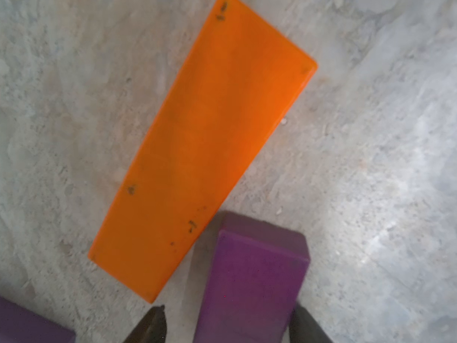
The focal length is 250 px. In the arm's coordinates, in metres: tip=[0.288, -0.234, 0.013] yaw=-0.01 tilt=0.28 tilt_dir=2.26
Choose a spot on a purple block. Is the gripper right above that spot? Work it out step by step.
Purple block: at (260, 290)
Where the gripper would land: (230, 311)
Error right in the image ~ 0.012 m
Error up in the image ~ 0.021 m
Image right, in the arm's axes = (cos(yaw), sin(yaw)) = (cos(-0.01), sin(-0.01)) = (1.000, -0.010)
Image up, in the arm's axes = (-sin(yaw), cos(yaw)) = (0.010, 1.000)
Move = error right * image right + error up * image up = 0.012 * (1.000, -0.010) + 0.021 * (0.010, 1.000) = (0.012, 0.021) m
Target = tip + move = (0.288, -0.234) + (0.012, 0.021) = (0.300, -0.213) m
Distance to move = sqrt(0.012**2 + 0.021**2) = 0.024 m
Lined up (within 0.02 m)? 0.024 >= 0.02, so no
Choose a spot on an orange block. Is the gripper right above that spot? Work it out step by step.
Orange block: at (245, 75)
Where the gripper would land: (230, 311)
Error right in the image ~ 0.006 m
Error up in the image ~ 0.079 m
Image right, in the arm's axes = (cos(yaw), sin(yaw)) = (cos(-0.01), sin(-0.01)) = (1.000, -0.010)
Image up, in the arm's axes = (-sin(yaw), cos(yaw)) = (0.010, 1.000)
Move = error right * image right + error up * image up = 0.006 * (1.000, -0.010) + 0.079 * (0.010, 1.000) = (0.007, 0.079) m
Target = tip + move = (0.288, -0.234) + (0.007, 0.079) = (0.295, -0.155) m
Distance to move = sqrt(0.007**2 + 0.079**2) = 0.079 m
Lined up (within 0.02 m)? 0.079 >= 0.02, so no
